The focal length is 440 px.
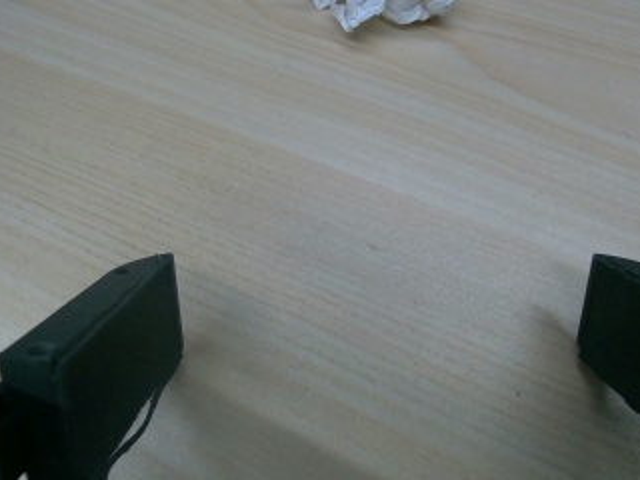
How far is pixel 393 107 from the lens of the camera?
133 mm

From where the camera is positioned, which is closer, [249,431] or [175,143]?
[249,431]

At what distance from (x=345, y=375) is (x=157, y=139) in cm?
8.9

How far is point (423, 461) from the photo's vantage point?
8.9 cm

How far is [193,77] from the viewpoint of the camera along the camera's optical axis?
14.4 cm

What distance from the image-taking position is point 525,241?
0.111 m

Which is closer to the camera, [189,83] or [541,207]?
[541,207]

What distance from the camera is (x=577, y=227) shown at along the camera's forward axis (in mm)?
111

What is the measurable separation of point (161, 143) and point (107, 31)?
0.059 metres

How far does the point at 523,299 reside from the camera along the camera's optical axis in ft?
0.340

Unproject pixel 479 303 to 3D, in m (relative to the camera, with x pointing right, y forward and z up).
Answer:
(0.039, 0.104, -0.015)

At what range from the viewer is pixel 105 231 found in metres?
0.119

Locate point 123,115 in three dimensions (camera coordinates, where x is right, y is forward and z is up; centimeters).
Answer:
(-6.1, 13.8, 3.9)

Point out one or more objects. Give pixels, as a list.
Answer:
- crumpled paper (383, 9)

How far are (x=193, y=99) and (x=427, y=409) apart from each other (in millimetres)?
113

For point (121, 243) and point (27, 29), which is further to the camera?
point (27, 29)

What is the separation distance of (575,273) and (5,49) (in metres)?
0.196

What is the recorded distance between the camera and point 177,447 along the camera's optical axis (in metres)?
0.094
